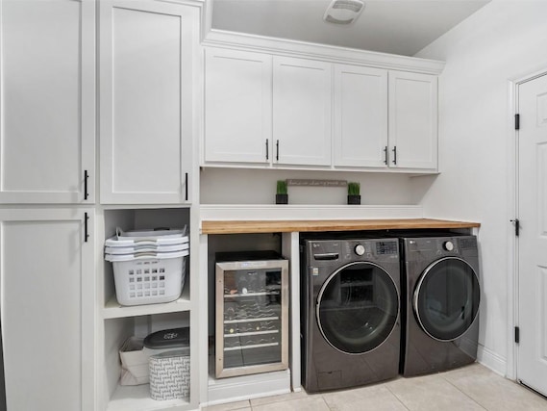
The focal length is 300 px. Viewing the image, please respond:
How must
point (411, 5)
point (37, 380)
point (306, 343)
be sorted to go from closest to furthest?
point (37, 380) → point (306, 343) → point (411, 5)

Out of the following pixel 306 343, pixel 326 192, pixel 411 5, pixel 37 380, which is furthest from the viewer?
pixel 326 192

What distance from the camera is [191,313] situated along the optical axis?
67.5 inches

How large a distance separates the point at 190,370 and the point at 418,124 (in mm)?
2579

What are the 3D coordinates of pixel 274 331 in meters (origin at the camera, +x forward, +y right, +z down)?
(1.96, 0.01, 0.81)

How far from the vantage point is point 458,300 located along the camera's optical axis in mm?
2131

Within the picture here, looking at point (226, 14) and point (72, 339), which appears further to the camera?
point (226, 14)

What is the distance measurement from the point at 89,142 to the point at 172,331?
1.28 metres

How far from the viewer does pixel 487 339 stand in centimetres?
221

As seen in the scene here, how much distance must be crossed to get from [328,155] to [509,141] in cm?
124

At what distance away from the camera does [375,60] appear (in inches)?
99.6

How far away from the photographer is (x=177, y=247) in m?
1.64

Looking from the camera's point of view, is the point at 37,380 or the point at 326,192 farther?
the point at 326,192

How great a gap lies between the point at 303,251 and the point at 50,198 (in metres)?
1.39

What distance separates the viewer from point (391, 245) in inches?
79.4

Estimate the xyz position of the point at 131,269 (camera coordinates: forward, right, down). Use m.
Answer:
(1.61, -0.75, 0.34)

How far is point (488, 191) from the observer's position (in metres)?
2.21

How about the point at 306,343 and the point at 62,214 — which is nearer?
the point at 62,214

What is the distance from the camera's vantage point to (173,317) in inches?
93.5

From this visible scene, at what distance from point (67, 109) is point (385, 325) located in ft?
7.24

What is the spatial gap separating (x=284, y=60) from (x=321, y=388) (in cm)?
233

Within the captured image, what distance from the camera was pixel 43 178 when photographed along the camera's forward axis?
4.87 ft

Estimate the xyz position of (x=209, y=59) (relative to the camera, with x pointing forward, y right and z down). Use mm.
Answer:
(2236, -472, -1072)
